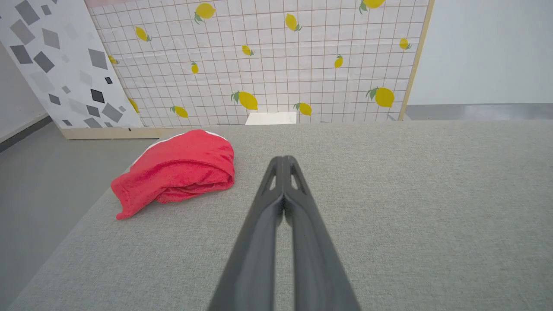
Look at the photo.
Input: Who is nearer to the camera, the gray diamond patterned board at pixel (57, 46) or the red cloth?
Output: the red cloth
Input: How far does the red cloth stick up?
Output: 0.057m
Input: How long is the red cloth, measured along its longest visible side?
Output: 0.176m
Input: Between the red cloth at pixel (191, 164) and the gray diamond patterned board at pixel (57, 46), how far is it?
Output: 1.120m
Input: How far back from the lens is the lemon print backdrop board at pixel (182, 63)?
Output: 0.871m
